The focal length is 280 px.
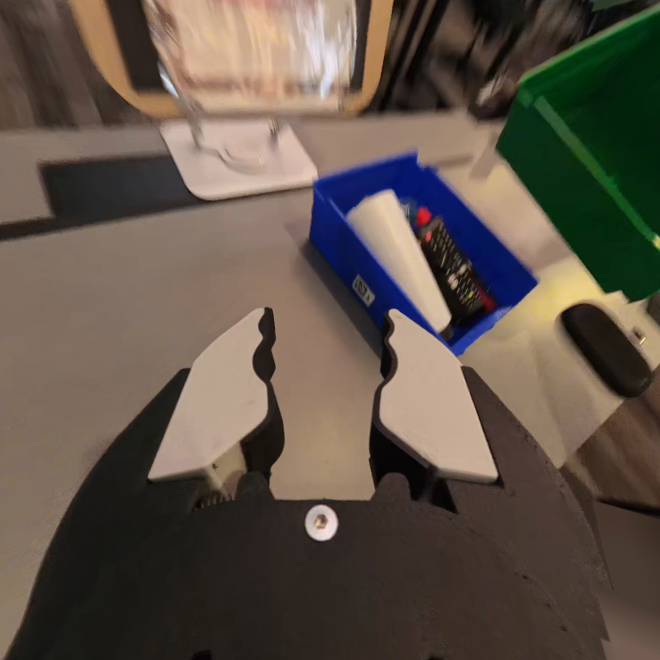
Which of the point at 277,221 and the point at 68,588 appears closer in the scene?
the point at 68,588

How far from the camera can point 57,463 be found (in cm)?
26.0

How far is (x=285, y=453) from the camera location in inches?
12.43

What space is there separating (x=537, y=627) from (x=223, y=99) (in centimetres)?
43.1

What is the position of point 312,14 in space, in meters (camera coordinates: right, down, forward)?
(-0.020, -0.355, 0.312)

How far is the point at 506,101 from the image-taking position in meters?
0.955

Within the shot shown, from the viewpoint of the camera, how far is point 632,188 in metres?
0.384

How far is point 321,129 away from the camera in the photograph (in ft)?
1.862

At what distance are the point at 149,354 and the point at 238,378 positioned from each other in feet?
0.961

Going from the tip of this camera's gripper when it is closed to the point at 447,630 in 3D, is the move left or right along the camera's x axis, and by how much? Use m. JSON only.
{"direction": "right", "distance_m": 0.017}

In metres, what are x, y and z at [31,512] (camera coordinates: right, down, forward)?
(-0.263, 0.160, 0.243)

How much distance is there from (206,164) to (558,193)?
50.5cm

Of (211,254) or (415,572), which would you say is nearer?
(415,572)

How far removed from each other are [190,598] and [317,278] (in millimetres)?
397

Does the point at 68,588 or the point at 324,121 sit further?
the point at 324,121

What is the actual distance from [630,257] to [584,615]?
0.417 metres

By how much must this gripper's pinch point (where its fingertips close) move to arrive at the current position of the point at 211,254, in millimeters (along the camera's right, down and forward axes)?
(-164, -97, 244)

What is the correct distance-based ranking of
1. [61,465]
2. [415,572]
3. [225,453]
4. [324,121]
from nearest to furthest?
[415,572] < [225,453] < [61,465] < [324,121]

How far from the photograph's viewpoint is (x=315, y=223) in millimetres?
407

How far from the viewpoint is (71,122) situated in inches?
50.04

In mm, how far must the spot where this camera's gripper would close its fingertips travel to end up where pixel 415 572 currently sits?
112

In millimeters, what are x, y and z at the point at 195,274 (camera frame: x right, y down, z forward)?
(-180, -75, 370)

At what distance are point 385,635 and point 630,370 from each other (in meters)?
0.696

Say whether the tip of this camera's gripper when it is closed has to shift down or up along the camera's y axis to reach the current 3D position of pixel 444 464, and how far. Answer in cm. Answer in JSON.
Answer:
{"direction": "down", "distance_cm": 3.9}

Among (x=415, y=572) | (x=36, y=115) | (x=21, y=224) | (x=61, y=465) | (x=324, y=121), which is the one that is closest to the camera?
(x=415, y=572)

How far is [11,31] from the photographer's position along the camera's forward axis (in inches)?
54.99

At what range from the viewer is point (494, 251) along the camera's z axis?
1.380ft
